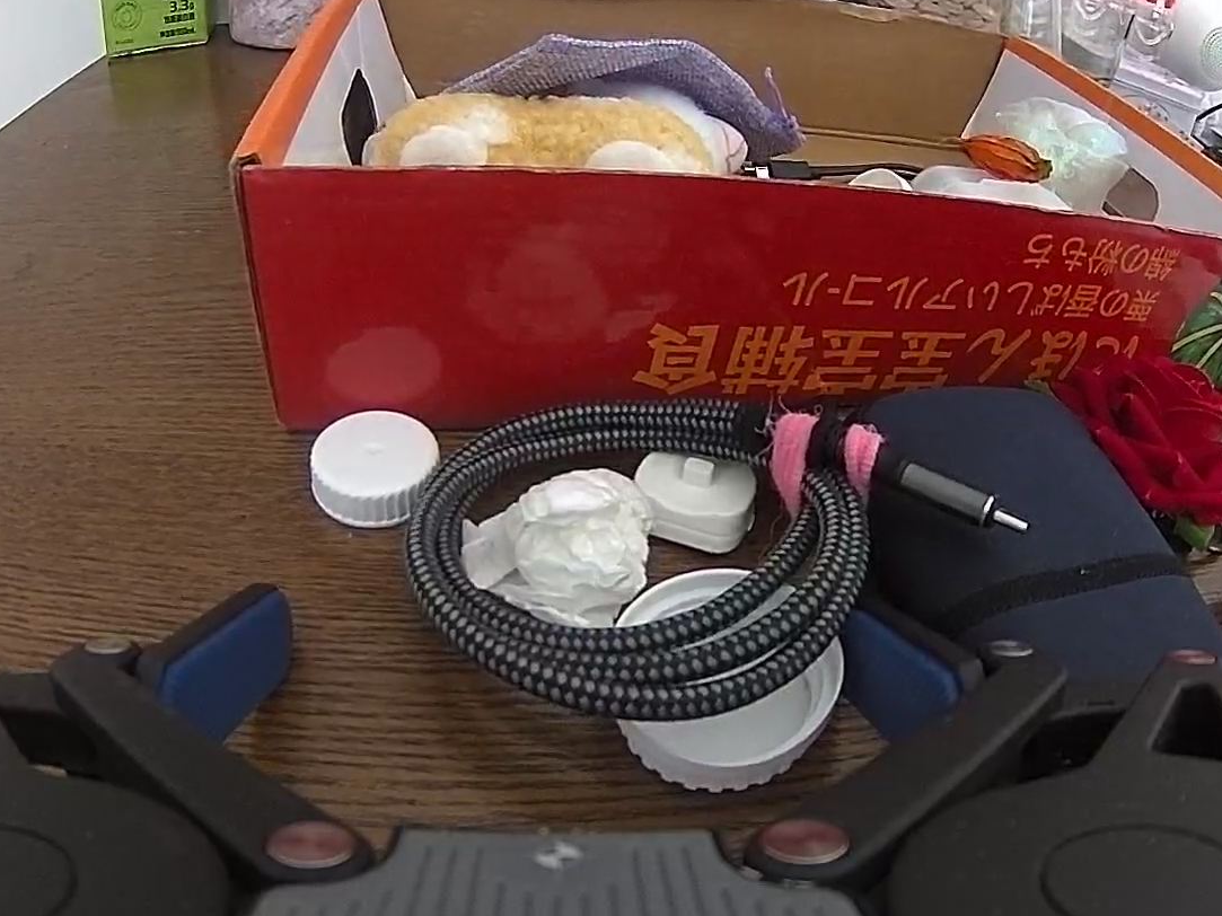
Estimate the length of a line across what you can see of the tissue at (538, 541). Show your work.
Actual size ~ 3.6 cm
Opposite edges: (464, 535), (646, 552)
Size in the image = sqrt((646 - 464)**2 + (552 - 535)**2) = 183 px
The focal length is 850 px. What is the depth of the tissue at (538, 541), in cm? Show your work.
Depth = focal length * actual size / size in the image = 850 * 3.6 / 183 = 16.7 cm
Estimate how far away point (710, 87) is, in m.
0.273
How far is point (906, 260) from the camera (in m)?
0.180
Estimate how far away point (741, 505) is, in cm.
17.7
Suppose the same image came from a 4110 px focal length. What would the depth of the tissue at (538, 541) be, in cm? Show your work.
Depth = focal length * actual size / size in the image = 4110 * 3.6 / 183 = 80.9 cm
